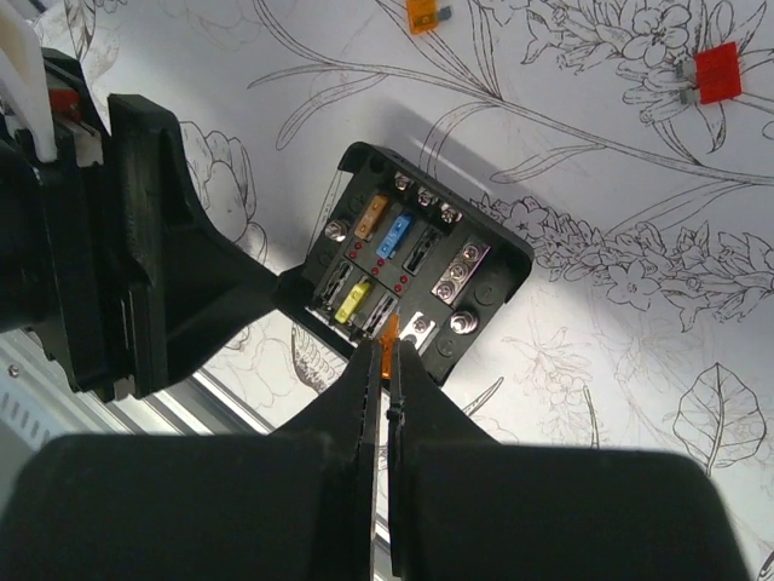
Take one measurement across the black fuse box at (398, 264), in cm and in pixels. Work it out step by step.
True size ~ 8.2 cm
Edge pixels: (329, 216), (485, 324)
Size in the image = sqrt((485 - 329)**2 + (324 - 216)**2) = 190 px
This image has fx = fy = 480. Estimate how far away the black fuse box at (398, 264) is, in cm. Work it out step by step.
Distance = focal length * true size / size in the image = 480 * 8.2 / 190 = 20.7 cm
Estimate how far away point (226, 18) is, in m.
0.234
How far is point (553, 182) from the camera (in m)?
0.200
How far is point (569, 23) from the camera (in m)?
0.186
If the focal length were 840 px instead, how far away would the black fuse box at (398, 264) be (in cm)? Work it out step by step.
Distance = focal length * true size / size in the image = 840 * 8.2 / 190 = 36.3 cm
